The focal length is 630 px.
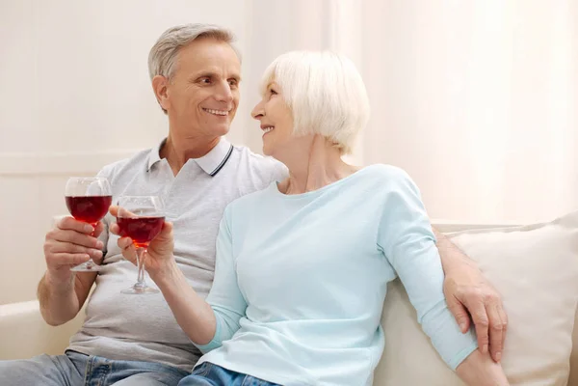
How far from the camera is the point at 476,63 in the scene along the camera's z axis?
199cm

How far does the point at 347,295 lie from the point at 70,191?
64cm

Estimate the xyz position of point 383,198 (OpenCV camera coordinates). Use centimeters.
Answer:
(22, 1, 142)

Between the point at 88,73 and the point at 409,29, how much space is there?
167cm

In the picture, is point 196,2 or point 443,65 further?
point 196,2

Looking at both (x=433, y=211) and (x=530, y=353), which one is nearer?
(x=530, y=353)

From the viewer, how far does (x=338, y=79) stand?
5.12ft

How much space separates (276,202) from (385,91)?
81 centimetres

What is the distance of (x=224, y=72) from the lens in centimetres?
189

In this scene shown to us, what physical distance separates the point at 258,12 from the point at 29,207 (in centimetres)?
160

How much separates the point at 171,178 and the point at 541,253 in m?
1.04

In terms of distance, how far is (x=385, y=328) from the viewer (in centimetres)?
146

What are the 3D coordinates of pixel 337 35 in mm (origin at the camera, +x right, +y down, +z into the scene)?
(178, -578, 2295)

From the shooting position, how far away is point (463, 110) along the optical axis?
2021 mm

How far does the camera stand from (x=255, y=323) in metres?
1.45

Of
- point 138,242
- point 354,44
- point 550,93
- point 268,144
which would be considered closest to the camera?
point 138,242

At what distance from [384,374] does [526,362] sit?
0.31 metres

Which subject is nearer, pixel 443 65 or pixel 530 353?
pixel 530 353

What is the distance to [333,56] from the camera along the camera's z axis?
5.22 feet

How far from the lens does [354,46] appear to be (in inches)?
89.0

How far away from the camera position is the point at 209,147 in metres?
1.90

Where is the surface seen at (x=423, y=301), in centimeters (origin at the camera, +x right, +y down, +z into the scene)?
(29, 23, 134)

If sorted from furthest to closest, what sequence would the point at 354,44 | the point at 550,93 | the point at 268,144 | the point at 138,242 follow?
the point at 354,44
the point at 550,93
the point at 268,144
the point at 138,242
